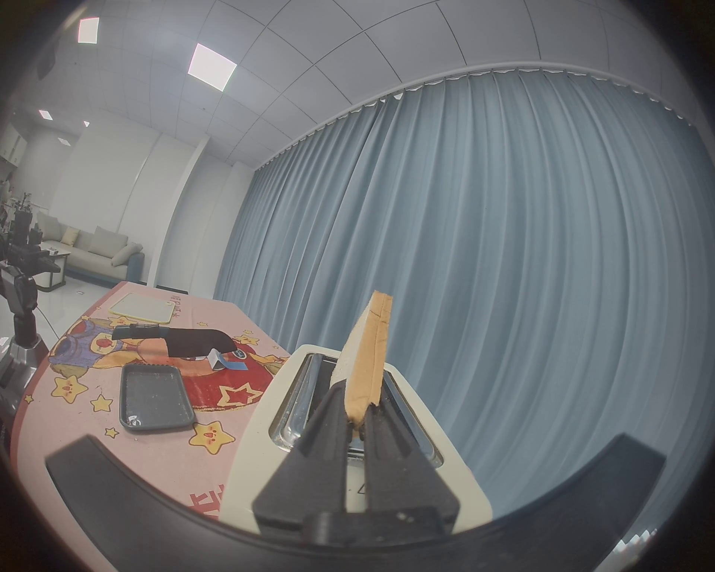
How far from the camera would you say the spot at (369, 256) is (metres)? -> 1.154m.
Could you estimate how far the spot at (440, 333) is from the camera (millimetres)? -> 764mm.
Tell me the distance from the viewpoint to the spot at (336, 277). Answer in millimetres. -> 1255mm.
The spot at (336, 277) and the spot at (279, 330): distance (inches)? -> 27.3in.
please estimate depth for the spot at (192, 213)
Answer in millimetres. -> 2807mm.
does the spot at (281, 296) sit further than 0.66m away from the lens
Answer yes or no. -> Yes.
